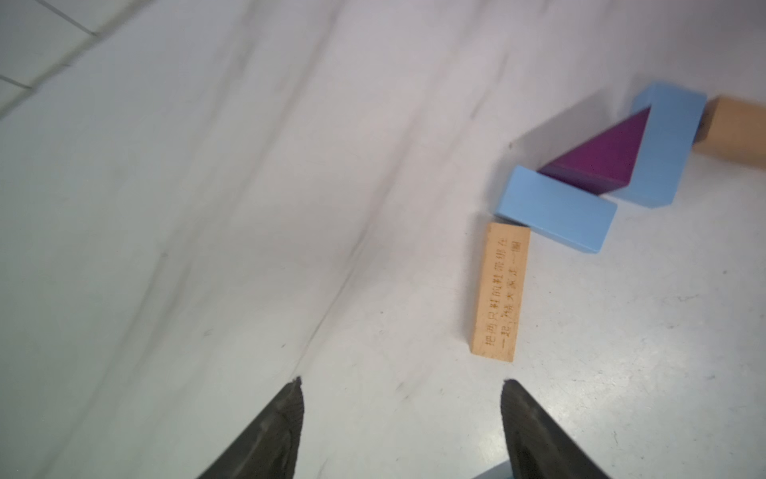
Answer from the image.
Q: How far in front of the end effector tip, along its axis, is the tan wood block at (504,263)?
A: About 66 mm
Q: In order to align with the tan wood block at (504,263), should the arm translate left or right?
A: Right
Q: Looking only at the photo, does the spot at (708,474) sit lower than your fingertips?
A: Yes
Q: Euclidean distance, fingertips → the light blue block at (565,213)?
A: About 125 mm
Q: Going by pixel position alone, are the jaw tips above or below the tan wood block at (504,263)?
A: Below
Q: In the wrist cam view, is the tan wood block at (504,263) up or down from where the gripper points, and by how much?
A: Up by 9 mm
